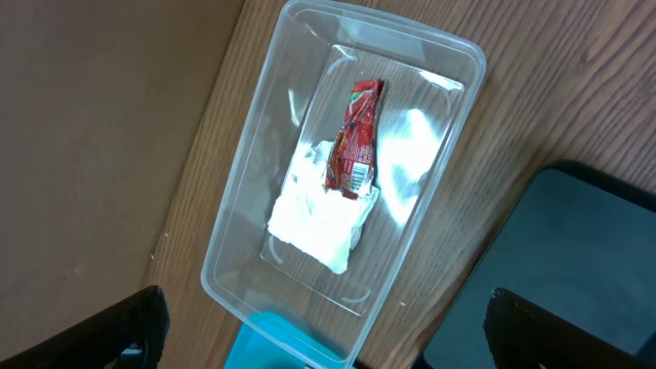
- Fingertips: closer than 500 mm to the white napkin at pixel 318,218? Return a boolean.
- true
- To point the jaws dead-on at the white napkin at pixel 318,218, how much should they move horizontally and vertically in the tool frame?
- 10 mm to the left, 135 mm down
